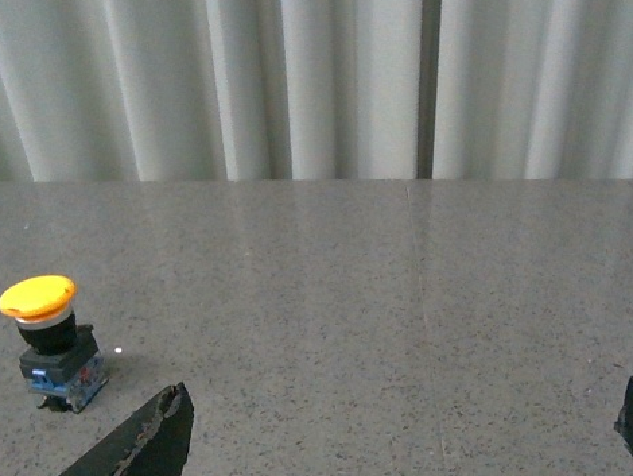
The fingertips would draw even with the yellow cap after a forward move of 15 cm.
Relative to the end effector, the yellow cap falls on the left.
